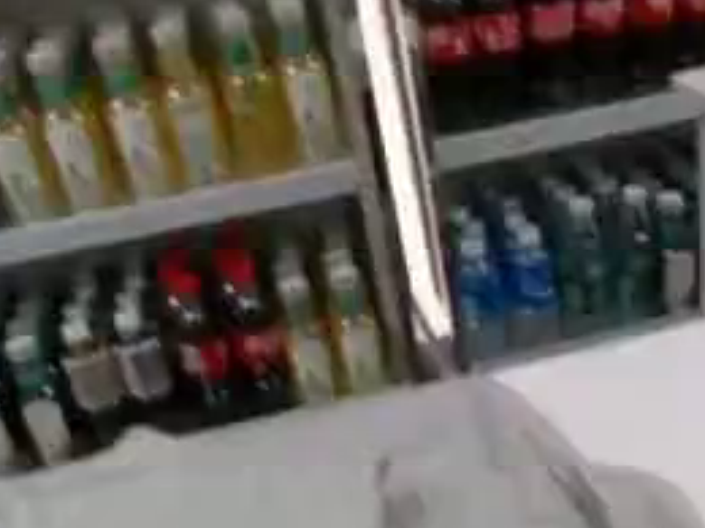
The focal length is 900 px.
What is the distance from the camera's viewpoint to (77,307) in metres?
1.29

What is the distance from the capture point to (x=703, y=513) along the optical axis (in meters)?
0.33

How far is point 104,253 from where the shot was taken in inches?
55.65

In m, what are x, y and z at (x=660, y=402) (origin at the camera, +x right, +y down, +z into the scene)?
(0.149, 0.066, 0.416)

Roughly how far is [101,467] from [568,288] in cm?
93.0

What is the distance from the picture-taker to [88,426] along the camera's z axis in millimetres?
1281

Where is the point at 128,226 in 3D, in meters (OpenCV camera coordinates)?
(-0.270, -0.042, 1.165)

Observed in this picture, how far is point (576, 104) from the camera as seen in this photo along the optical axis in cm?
119.7

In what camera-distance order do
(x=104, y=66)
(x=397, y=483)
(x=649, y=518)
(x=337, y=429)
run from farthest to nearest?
1. (x=104, y=66)
2. (x=337, y=429)
3. (x=397, y=483)
4. (x=649, y=518)

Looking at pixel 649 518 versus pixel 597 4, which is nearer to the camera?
pixel 649 518

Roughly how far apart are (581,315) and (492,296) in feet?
0.49

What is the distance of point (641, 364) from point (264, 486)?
201 millimetres

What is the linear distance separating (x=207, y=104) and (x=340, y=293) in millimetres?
294

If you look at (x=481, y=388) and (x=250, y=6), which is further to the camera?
(x=250, y=6)

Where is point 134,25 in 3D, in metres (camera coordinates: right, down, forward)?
(-0.265, -0.291, 1.204)

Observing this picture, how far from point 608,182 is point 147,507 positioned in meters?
1.04

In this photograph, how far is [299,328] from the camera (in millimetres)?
1246

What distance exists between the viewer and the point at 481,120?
120.3 cm

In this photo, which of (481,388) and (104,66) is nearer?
(481,388)

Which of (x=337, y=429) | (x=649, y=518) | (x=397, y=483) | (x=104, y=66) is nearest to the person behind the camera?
(x=649, y=518)

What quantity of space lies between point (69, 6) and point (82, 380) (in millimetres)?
561

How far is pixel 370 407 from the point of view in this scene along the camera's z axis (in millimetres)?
463

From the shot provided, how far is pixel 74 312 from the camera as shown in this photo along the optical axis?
1.28 meters
